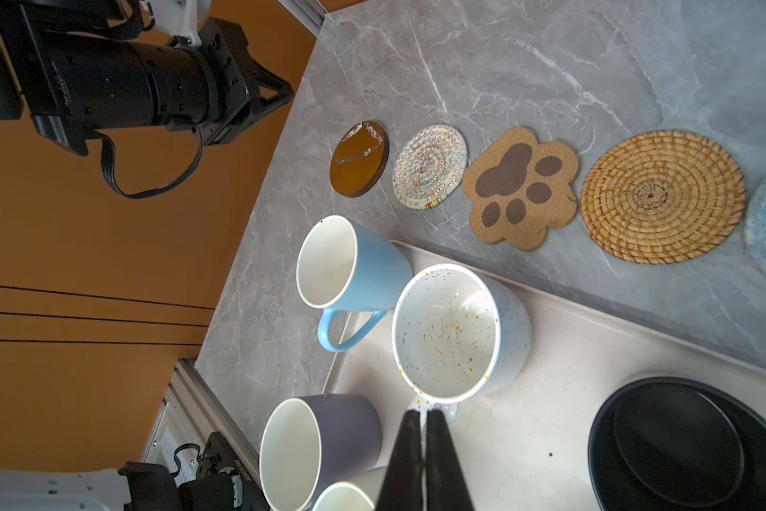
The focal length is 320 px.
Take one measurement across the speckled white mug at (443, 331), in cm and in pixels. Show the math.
Physical size ≈ 10.2 cm
Opposite edges: (395, 310), (522, 366)
Size in pixels = sqrt((522 - 395)^2 + (366 - 310)^2) = 139 px
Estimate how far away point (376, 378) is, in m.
0.361
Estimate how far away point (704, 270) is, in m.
0.231
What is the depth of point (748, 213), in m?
0.221
